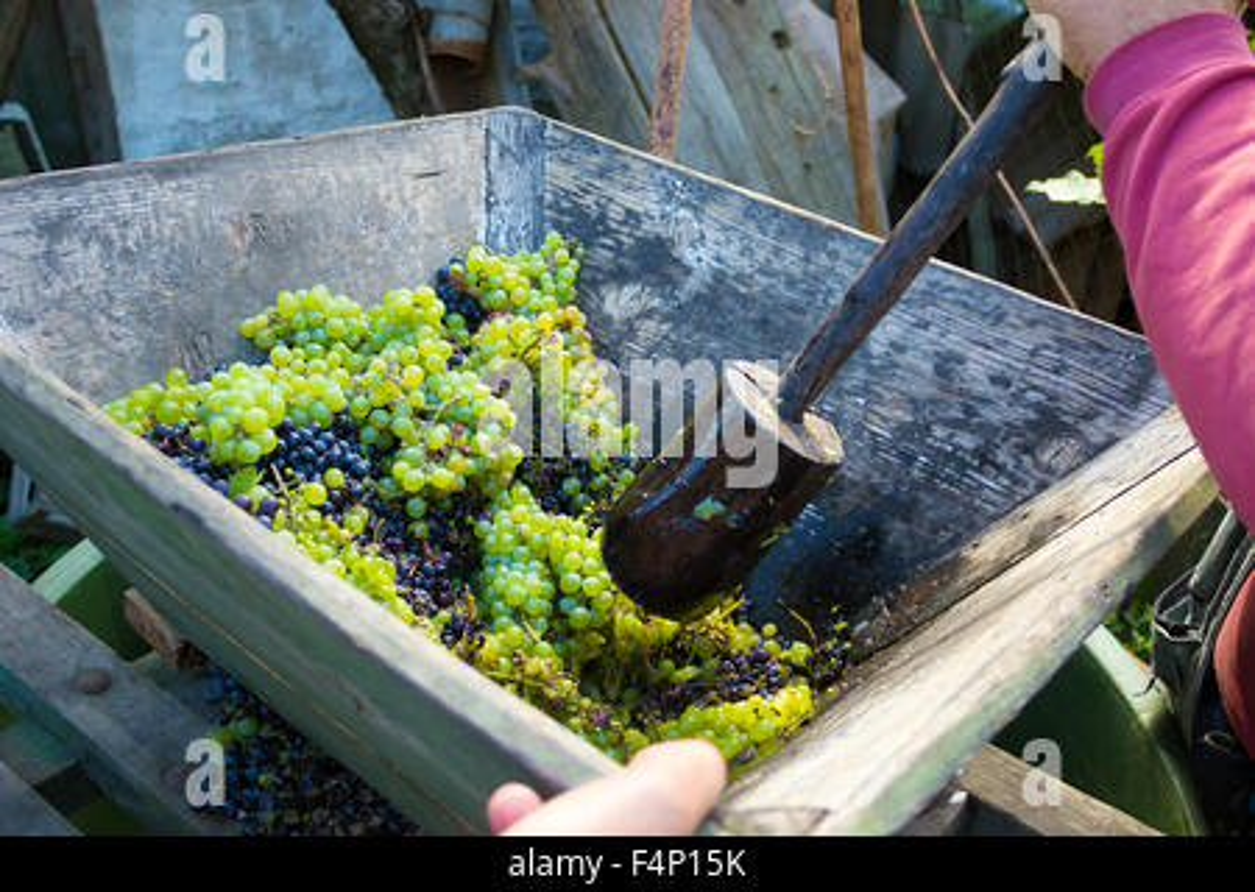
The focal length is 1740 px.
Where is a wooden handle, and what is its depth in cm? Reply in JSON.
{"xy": [918, 235], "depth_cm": 131.2}
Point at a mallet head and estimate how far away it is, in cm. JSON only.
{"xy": [718, 497], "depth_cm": 139.0}
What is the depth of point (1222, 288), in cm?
107.2
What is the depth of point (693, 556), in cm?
140.2
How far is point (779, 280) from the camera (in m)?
1.63
